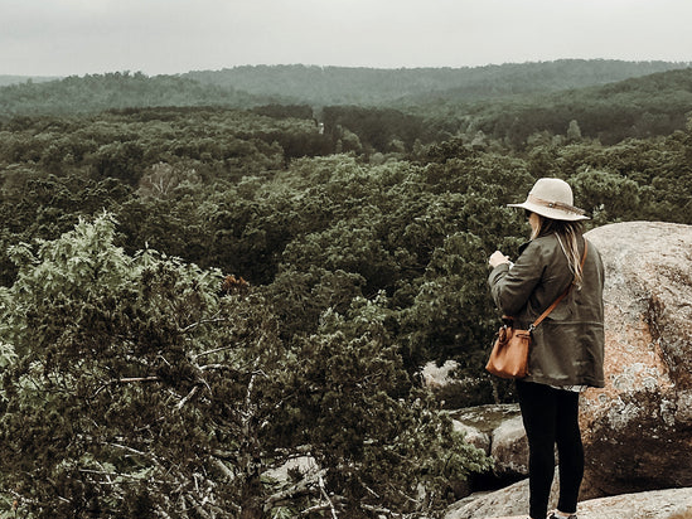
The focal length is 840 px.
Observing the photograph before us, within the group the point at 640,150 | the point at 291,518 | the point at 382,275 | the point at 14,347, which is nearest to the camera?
the point at 291,518

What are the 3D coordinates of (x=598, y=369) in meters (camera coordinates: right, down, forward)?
(2.05, 0.91, 7.12)

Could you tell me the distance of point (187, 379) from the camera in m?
7.01

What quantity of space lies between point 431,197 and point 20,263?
32.1 metres

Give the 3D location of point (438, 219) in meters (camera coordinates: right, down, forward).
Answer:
(5.23, -2.25, 49.51)

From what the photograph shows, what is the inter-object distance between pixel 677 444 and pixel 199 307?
7774 mm

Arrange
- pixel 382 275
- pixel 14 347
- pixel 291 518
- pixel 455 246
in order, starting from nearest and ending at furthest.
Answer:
1. pixel 291 518
2. pixel 14 347
3. pixel 455 246
4. pixel 382 275

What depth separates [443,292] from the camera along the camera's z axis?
114 feet

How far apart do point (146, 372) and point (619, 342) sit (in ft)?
25.9

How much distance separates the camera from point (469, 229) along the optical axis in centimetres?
4766

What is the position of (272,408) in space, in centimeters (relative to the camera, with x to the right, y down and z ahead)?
(-60, 123, 685)

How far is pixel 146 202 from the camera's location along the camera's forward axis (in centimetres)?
6129

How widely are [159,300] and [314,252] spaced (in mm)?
42263

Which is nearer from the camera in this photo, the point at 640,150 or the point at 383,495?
the point at 383,495

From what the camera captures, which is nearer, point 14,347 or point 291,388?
point 291,388

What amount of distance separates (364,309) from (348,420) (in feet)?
91.0

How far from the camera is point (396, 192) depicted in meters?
61.4

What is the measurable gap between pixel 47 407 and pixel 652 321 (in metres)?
8.74

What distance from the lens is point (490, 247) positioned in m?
42.0

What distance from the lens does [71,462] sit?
21.8 ft

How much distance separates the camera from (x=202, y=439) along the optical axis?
670 centimetres

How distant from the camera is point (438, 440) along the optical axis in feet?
25.5

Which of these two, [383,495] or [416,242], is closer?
[383,495]
